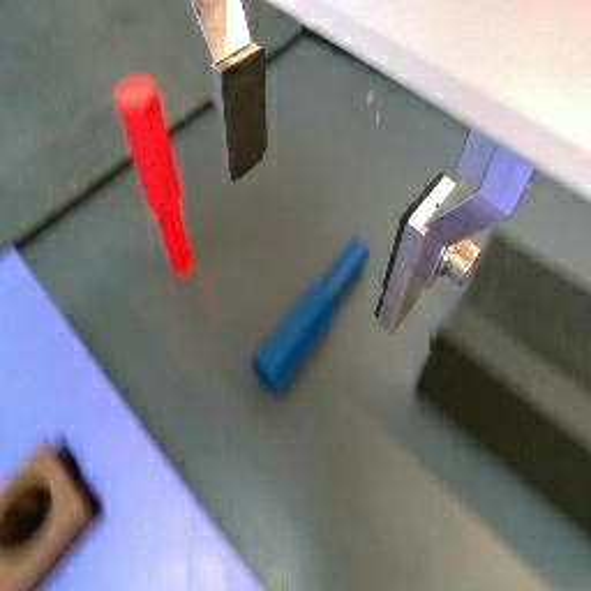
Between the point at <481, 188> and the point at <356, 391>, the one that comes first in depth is the point at <481, 188>.
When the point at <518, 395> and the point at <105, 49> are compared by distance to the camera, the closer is the point at <518, 395>.
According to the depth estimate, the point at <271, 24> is 39.9 centimeters from the camera.
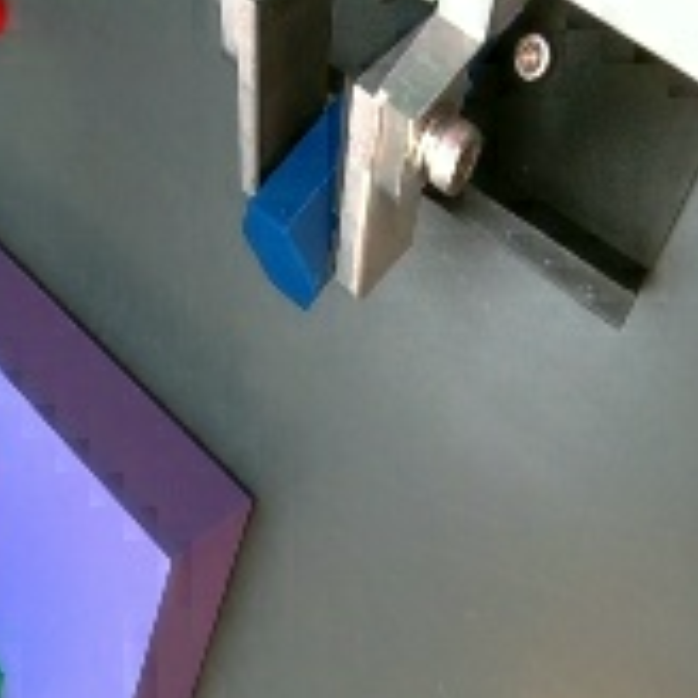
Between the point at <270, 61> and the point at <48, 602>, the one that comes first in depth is the point at <270, 61>.
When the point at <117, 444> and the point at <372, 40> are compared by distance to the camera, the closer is the point at <372, 40>.
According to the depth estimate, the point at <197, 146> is 25.9 centimeters from the camera.
